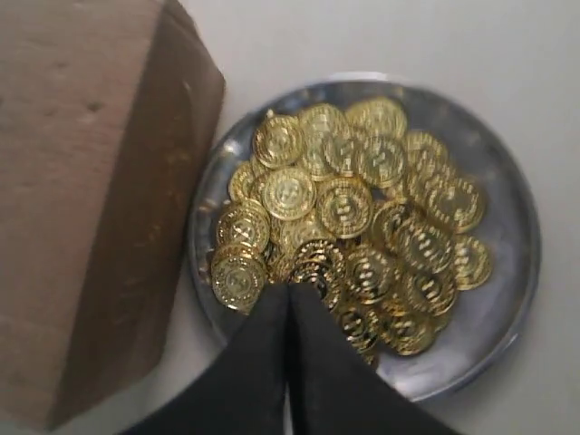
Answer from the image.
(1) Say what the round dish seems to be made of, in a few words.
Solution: Shiny metal
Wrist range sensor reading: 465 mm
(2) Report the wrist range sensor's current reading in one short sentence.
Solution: The wrist range sensor reads 465 mm.
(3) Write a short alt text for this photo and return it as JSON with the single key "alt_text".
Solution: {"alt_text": "A dark gripper reaching over a round dish of shiny coins, with a box to the left on a pale surface."}
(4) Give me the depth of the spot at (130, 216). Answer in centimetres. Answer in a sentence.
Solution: The spot at (130, 216) lies at roughly 20.9 cm from the camera.
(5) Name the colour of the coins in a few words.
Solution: Shiny gold
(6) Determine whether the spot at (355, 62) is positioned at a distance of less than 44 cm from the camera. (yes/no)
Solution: yes
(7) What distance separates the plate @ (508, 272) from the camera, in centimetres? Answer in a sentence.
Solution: The plate @ (508, 272) sits 25.3 cm from the camera.
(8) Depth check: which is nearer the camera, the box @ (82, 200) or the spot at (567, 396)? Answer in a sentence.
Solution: Comparing how far the box @ (82, 200) and the spot at (567, 396) are from the camera, the nearer is the box @ (82, 200).
